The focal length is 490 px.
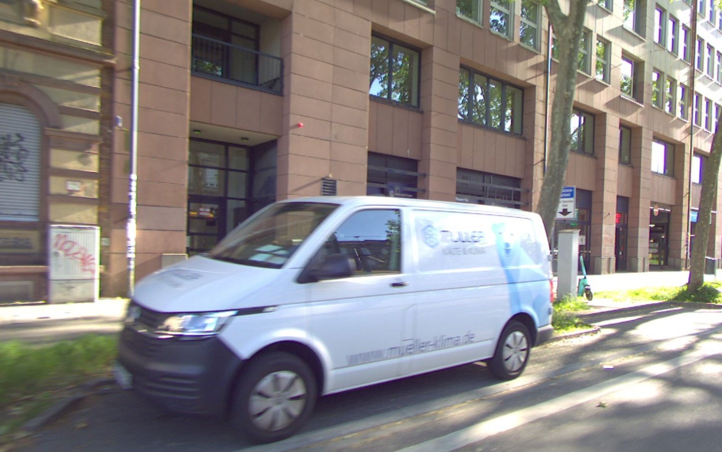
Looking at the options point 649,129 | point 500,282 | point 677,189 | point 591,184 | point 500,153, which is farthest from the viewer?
point 677,189

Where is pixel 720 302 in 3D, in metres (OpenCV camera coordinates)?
(9.27, 1.88, 12.07)

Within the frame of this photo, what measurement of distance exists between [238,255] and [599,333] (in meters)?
6.54

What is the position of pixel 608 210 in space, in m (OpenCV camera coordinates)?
(11.59, -0.71, 22.46)

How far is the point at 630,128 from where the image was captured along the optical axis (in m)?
25.4

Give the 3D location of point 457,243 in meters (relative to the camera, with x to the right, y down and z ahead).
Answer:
(1.01, 0.17, 5.05)

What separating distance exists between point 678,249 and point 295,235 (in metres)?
30.7

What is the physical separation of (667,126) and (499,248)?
26168 mm

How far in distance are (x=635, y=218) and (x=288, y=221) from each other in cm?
2537

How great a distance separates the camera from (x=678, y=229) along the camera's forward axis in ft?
91.9

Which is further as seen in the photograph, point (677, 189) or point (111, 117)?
point (677, 189)

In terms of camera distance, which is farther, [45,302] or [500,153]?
[500,153]

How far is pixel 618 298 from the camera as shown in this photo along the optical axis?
12265 mm

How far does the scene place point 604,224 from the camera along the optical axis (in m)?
23.4

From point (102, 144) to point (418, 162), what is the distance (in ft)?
30.0

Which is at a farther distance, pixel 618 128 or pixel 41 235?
pixel 618 128

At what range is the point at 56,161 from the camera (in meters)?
9.99

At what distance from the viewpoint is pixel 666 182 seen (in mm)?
27016

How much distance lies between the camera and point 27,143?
394 inches

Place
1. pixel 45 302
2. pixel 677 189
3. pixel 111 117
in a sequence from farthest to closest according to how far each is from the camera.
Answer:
pixel 677 189 > pixel 111 117 > pixel 45 302

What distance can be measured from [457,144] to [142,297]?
1453cm

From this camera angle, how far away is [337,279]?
4088 mm

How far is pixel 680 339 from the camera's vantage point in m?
7.86
